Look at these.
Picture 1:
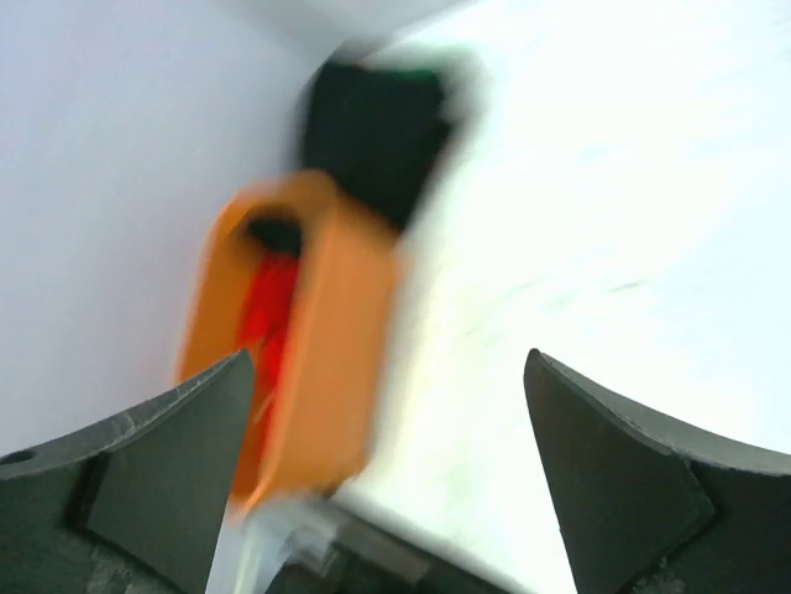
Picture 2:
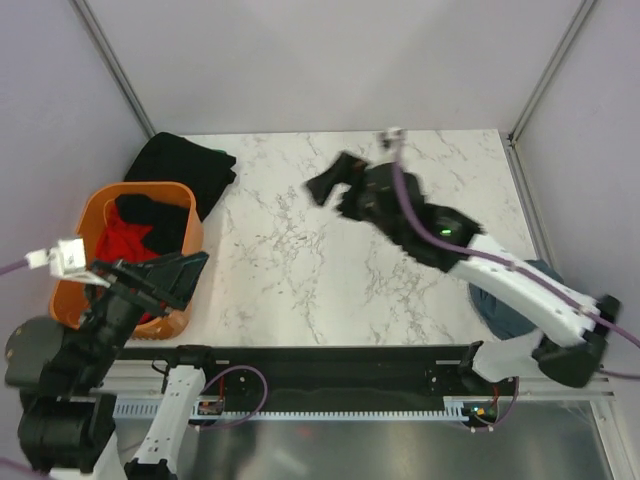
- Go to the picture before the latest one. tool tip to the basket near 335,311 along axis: 26.2cm.
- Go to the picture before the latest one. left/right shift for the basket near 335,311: Left 6.1cm.
